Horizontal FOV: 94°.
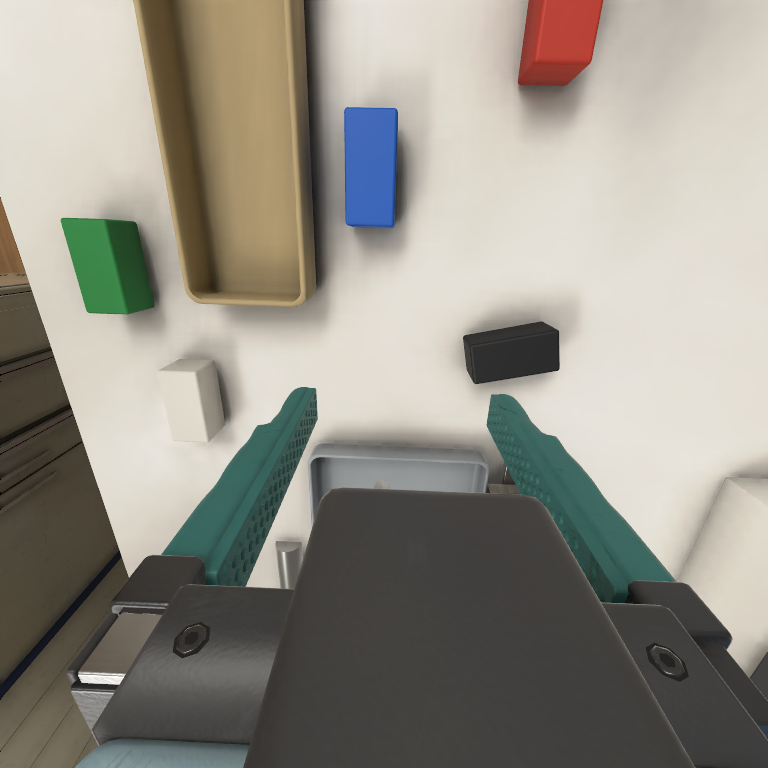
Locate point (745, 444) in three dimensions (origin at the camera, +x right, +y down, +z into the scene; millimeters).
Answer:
(303, 51, 296)

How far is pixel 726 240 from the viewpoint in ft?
0.784

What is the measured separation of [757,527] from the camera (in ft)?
0.915

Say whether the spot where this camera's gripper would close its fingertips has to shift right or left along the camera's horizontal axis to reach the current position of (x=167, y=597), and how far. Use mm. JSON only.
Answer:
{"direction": "left", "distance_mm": 48}

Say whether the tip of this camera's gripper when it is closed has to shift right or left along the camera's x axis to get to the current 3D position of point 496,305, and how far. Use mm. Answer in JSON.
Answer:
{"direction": "right", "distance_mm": 74}

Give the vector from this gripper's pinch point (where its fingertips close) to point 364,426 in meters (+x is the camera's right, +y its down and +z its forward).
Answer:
(-0.025, 0.026, 0.134)

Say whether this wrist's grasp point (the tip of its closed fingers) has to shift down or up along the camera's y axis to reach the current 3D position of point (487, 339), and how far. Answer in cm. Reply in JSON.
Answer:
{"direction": "up", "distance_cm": 4.2}

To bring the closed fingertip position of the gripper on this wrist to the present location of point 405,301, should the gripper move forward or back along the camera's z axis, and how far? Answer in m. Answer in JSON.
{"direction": "forward", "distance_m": 0.094}

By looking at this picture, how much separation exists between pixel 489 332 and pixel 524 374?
4.0cm

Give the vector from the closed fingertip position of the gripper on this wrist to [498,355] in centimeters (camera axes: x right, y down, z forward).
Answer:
(7.0, -3.0, 7.6)

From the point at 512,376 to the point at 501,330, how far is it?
0.036 m

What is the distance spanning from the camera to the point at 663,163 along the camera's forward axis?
0.224 meters

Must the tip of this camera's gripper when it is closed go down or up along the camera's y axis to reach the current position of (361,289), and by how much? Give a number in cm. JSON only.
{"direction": "up", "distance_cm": 8.0}

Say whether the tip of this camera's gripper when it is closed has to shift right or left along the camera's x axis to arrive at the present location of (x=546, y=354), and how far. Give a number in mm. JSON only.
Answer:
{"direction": "right", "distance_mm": 103}

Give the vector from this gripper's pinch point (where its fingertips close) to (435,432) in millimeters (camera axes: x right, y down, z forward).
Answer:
(35, 31, 134)

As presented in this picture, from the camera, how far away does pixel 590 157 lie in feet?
0.735

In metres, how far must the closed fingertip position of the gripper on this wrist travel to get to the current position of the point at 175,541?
0.108

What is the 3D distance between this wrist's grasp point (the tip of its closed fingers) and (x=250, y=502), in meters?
0.090

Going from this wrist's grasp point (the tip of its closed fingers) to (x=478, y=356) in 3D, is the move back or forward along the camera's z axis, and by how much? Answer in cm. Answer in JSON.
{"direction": "forward", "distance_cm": 7.6}

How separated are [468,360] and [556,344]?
0.059 metres
